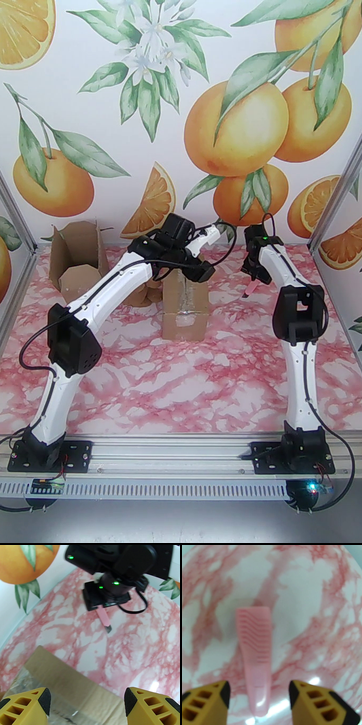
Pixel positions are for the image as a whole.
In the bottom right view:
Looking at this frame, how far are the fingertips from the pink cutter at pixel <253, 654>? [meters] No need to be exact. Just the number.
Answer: 0.04
